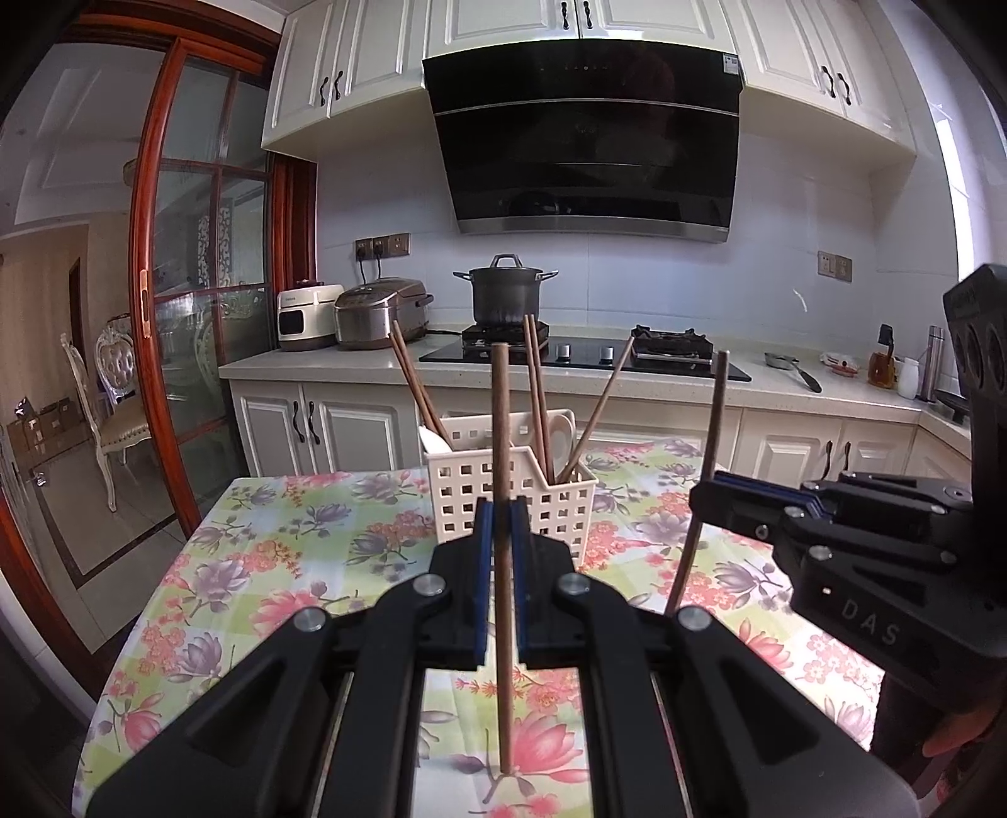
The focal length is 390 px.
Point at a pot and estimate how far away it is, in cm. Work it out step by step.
Position in the image: (505, 294)
Opposite edges: (473, 304), (558, 271)
Apparent span = √((558 - 473)² + (304 - 271)²) = 91 px
Physical span ≈ 25.4 cm
Distance from the camera = focal length · physical span / apparent span = 390 · 25.4 / 91 = 108.9 cm
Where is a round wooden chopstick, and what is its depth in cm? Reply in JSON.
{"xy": [596, 416], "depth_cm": 37.9}
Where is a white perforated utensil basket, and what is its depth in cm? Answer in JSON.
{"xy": [463, 472], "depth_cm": 30.8}
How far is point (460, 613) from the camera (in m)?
0.075
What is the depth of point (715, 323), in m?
1.191
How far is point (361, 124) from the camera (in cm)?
102.9
